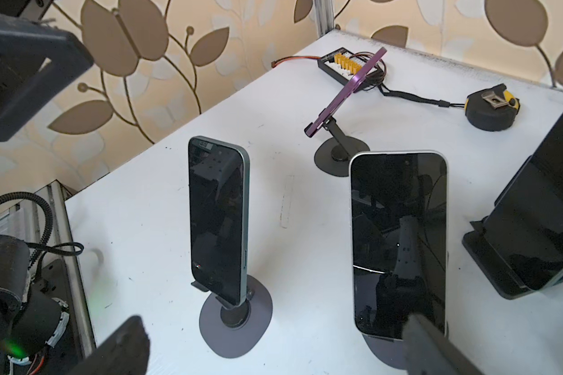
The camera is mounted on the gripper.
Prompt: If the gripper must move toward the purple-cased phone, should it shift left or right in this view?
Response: Right

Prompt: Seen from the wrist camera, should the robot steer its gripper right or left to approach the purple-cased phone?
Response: Right

